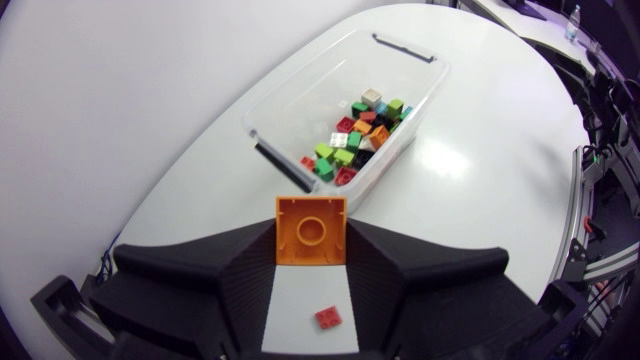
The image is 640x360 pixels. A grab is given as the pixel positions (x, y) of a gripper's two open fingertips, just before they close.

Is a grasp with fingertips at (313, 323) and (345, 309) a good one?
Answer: Yes

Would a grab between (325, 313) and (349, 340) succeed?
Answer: No

